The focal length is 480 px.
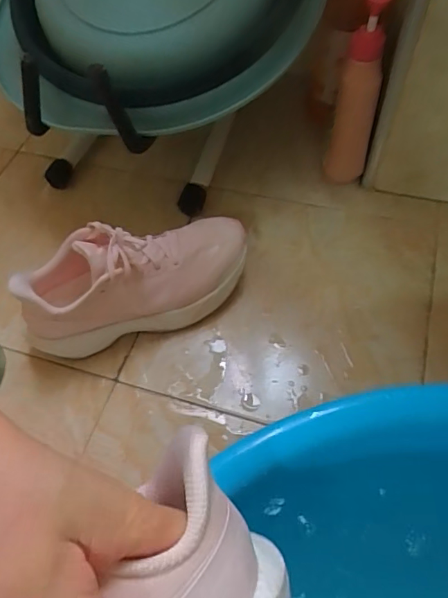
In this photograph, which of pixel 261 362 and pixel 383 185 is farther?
pixel 383 185

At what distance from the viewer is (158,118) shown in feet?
1.675

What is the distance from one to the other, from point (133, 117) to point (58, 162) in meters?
0.183

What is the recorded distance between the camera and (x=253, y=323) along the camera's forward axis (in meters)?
0.539

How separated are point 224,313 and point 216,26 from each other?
0.984ft

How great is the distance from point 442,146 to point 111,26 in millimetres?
396

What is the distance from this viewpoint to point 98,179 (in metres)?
0.679

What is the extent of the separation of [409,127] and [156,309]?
0.363 meters

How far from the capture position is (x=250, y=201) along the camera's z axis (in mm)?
644

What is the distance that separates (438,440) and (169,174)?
48.9 cm

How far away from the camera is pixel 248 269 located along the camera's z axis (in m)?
0.580

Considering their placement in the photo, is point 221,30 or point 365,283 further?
point 365,283

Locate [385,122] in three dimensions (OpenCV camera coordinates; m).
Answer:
(0.190, -0.208, 0.577)

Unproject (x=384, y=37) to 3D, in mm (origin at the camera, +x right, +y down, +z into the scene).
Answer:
(170, -278, 518)

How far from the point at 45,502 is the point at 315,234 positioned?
1.622ft

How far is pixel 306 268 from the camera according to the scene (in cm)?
57.9

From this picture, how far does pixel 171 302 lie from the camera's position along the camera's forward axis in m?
0.505

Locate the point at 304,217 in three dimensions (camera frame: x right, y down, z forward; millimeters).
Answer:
(101, -103, 615)

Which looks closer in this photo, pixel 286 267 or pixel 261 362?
pixel 261 362

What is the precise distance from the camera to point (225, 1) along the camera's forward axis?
48.9cm

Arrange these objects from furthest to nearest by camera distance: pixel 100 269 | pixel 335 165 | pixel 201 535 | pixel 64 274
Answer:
1. pixel 335 165
2. pixel 64 274
3. pixel 100 269
4. pixel 201 535

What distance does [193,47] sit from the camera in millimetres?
497

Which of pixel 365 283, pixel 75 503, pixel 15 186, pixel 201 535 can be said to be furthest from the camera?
pixel 15 186
